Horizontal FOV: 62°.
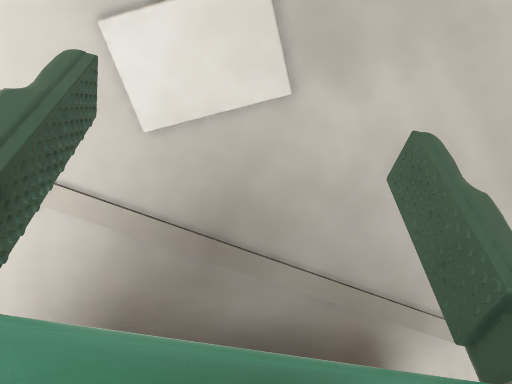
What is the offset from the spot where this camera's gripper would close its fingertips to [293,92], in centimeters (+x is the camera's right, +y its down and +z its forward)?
(1.7, -2.1, 4.6)

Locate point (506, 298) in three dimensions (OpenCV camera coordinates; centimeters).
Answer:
(5.5, 2.3, 9.3)

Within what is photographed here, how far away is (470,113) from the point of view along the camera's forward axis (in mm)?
200

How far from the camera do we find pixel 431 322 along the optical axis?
26.8 centimetres

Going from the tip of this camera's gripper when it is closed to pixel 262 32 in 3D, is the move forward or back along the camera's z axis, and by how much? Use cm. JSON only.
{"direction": "forward", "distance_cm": 2.9}

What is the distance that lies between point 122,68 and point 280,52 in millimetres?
67

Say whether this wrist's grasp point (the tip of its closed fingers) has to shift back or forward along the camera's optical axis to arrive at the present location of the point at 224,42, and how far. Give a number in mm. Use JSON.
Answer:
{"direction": "forward", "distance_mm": 31}

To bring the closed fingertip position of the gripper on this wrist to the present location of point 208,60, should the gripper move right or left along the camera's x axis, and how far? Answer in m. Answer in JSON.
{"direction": "left", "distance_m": 0.020}

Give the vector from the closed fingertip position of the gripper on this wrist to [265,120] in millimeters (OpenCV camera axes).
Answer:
(4, -10, 52)

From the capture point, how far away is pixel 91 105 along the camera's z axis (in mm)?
134

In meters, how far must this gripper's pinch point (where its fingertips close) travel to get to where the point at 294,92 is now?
0.054

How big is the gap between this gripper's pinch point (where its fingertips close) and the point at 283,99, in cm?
5.2

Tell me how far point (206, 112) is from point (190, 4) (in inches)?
1.76

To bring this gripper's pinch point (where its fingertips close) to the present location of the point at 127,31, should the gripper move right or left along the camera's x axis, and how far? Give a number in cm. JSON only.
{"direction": "left", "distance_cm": 5.2}

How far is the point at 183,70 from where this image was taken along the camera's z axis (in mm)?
180

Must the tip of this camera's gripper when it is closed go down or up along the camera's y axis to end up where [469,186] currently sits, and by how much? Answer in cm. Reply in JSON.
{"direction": "down", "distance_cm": 2.2}

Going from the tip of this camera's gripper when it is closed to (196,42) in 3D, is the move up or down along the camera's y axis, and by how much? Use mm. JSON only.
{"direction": "up", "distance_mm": 38}

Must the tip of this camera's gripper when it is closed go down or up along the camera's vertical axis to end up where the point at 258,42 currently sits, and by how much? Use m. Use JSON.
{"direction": "up", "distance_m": 0.039}

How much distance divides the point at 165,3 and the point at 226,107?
0.158 feet

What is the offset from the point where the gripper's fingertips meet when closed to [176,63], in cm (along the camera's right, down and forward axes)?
(-3.4, -3.1, 3.4)
